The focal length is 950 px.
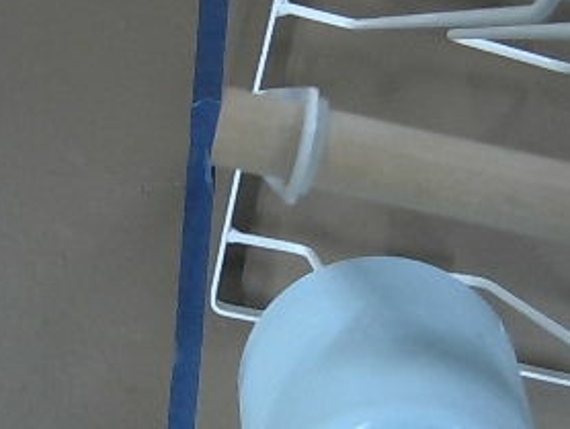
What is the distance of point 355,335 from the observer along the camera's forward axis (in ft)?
0.697

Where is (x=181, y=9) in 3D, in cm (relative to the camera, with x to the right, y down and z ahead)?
(-3.5, -7.0, 32.5)

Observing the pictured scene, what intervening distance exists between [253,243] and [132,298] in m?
0.048

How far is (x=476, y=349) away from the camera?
213 mm

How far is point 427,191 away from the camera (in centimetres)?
16.2

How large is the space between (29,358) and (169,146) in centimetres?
9.1

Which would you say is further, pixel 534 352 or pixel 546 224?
pixel 534 352

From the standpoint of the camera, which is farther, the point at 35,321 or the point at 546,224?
the point at 35,321

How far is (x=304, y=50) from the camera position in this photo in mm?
327

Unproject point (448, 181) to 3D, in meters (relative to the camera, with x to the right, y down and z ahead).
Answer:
(0.027, -0.005, 0.161)

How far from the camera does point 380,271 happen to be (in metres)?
0.247

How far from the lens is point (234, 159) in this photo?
161 mm

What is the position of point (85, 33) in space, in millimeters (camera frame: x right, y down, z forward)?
(-68, -62, 323)

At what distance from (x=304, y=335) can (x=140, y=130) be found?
131 millimetres

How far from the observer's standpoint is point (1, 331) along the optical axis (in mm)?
332

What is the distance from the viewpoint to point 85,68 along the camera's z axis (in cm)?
32.4

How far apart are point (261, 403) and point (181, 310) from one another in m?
0.122

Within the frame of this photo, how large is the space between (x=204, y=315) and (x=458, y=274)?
9.0cm

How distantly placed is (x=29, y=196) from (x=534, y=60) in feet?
0.584

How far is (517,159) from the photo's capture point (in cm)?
16.5
